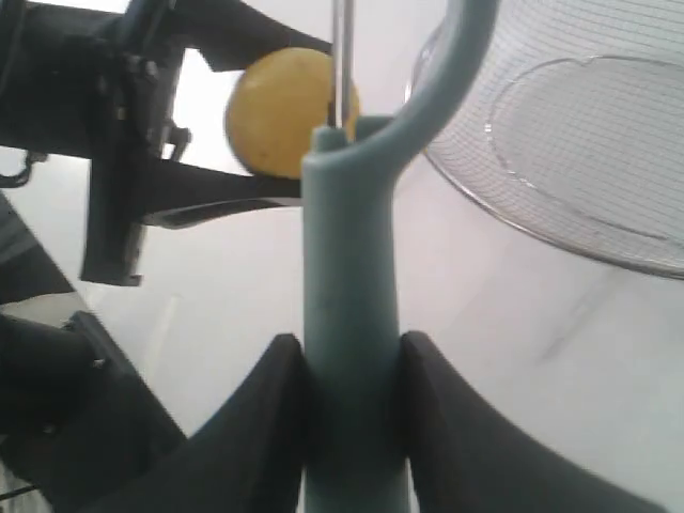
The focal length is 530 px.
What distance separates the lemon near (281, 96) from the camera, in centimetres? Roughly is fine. 22 centimetres
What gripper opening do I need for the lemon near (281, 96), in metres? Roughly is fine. 0.04 metres
